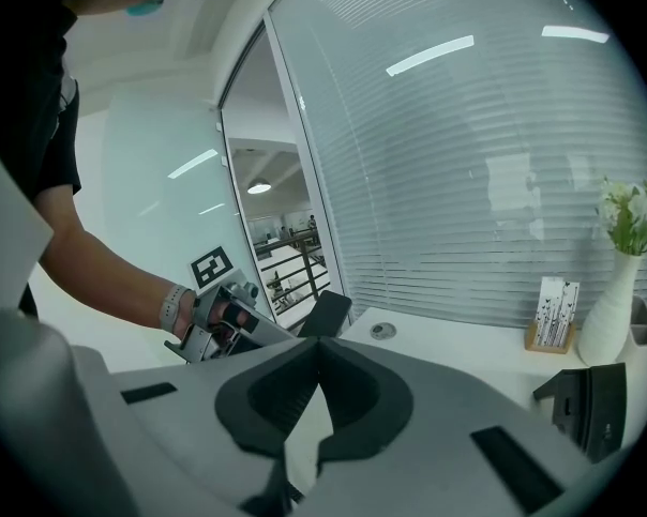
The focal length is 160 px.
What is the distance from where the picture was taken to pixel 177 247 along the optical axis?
2.844 feet

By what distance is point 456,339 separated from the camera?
0.902ft

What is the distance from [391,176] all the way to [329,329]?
0.364m

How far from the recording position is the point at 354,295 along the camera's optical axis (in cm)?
56.2

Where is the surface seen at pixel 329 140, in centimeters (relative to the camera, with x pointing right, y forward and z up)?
(2.0, 42.4, 35.5)

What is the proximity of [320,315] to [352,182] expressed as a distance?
37.3 cm

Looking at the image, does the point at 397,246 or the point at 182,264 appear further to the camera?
the point at 182,264

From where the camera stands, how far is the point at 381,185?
0.378 metres

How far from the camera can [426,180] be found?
0.303 m

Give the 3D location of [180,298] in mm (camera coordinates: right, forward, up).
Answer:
(-200, 179, -57)

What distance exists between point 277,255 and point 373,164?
5.294 feet

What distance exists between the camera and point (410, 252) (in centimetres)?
38.3

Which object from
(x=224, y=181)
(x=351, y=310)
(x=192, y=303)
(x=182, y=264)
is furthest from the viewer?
(x=224, y=181)

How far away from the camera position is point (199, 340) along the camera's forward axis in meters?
0.159

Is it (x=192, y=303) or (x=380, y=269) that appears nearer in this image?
(x=192, y=303)

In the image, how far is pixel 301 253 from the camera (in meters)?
1.919

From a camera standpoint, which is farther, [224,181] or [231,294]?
[224,181]

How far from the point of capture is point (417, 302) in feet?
1.331

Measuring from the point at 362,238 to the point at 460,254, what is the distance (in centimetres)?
25.6

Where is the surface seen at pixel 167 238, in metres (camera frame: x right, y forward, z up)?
(-1.043, 0.822, 0.132)

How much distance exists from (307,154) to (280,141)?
4.941 ft

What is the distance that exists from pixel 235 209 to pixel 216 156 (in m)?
0.458

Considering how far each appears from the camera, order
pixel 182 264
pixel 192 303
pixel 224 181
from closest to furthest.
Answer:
pixel 192 303 → pixel 182 264 → pixel 224 181
